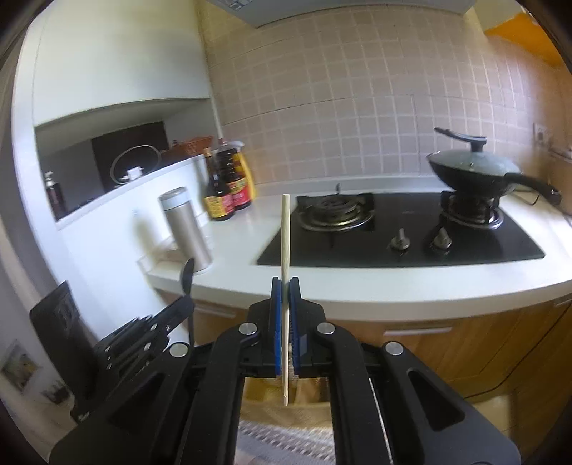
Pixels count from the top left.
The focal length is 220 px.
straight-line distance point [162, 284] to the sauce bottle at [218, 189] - 39.3 cm
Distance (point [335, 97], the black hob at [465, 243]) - 65.4 cm
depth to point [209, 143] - 86.8 cm
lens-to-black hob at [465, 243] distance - 37.2 cm
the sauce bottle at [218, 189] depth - 76.5 cm
